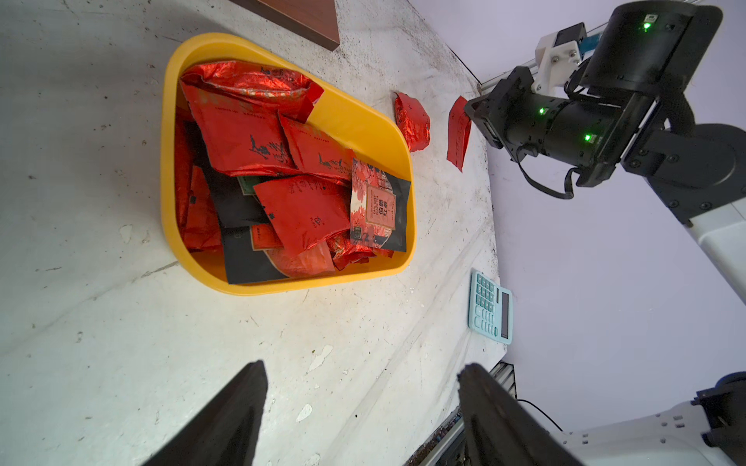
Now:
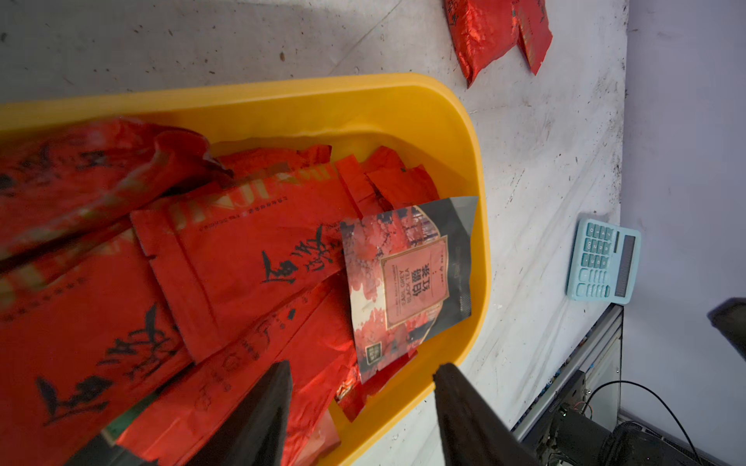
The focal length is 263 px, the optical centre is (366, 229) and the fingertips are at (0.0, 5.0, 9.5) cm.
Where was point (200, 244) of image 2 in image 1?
[297, 135]
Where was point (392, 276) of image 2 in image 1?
[370, 194]
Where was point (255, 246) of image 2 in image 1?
[316, 149]
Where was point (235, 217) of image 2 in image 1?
[309, 135]
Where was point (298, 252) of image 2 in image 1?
[332, 162]
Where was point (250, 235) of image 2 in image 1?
[315, 144]
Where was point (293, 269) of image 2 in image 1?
[330, 166]
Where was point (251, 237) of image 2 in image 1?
[315, 145]
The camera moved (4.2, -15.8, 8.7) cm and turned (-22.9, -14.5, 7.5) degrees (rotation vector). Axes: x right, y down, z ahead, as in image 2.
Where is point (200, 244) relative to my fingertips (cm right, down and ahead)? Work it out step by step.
Match in image 1: (297, 135)
Lens distortion: small
Corrected for the turn = (297, 135) rotated by (22.9, 14.5, -7.5) degrees = (335, 5)
Disparity in y = 5 - 244 = -239 px
Pixels from centre = 5 - 229 = -224 px
Depth = (focal length * move down - pixels from centre * move ahead) / disparity = (263 * (-15.8) - (-224) * 8.7) / (-239) = (-4155.4 - (-1948.8)) / (-239) = -2206.6 / (-239) = 9.2 cm
Right of the camera = (x - centre x) * depth / focal length = (200 - 366) * 9.2 / 263 = -5.8 cm
Down from the camera = (y - centre y) * depth / focal length = (244 - 229) * 9.2 / 263 = 0.5 cm
From the fingertips = (right, down, depth) - fingertips = (-5.8, 0.5, 9.2) - (0.0, 5.0, 9.5) = (-5.8, -4.5, -0.3) cm
Would closing now pinch that exact spot? no
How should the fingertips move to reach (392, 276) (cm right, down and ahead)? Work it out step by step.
Match in image 1: (370, 194)
Lens distortion: small
Corrected for the turn = (370, 194) rotated by (22.9, 14.5, -7.5) degrees = (432, 65)
Disparity in y = 65 - 276 = -211 px
Pixels from centre = 65 - 229 = -164 px
Depth = (focal length * move down - pixels from centre * move ahead) / disparity = (263 * (-15.8) - (-164) * 8.7) / (-211) = (-4155.4 - (-1426.8)) / (-211) = -2728.6 / (-211) = 12.9 cm
Right of the camera ~ 1.3 cm
Down from the camera ~ 2.1 cm
From the fingertips = (right, down, depth) - fingertips = (1.3, 2.1, 12.9) - (0.0, 5.0, 9.5) = (1.3, -2.9, 3.4) cm
Would closing now pinch that exact spot? no
